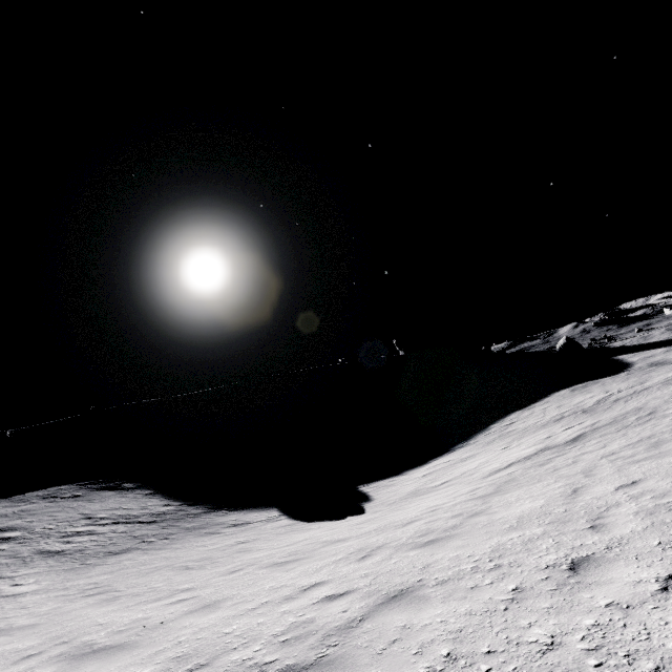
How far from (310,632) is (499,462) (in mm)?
14571

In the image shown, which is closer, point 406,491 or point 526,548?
point 526,548

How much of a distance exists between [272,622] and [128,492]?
102 ft

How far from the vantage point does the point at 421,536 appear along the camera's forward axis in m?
7.20

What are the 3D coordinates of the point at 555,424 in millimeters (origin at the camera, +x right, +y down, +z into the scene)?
(13349, 5384, 20391)

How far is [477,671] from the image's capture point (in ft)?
8.47

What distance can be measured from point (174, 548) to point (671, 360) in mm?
44547

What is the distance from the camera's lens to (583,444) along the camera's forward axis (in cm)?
1296

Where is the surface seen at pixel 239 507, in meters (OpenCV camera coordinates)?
(-6.51, 11.64, 22.78)

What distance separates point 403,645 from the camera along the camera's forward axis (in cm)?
320

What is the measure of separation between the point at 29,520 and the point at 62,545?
872 cm

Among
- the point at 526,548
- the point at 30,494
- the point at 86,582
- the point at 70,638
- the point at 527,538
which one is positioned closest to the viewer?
the point at 526,548

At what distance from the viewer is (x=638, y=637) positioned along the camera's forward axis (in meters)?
2.48

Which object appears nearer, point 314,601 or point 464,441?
point 314,601

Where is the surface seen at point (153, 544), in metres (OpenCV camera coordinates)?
(-8.58, 9.81, 15.82)

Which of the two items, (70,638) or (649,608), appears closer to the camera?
(649,608)

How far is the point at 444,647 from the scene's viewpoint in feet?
9.83

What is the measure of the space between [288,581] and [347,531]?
458cm

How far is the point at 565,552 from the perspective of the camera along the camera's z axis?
432cm

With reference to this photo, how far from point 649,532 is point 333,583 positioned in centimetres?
459

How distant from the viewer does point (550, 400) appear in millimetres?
30812

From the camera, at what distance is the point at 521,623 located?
305cm

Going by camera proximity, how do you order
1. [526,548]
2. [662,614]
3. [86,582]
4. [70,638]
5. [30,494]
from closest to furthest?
[662,614] < [526,548] < [70,638] < [86,582] < [30,494]
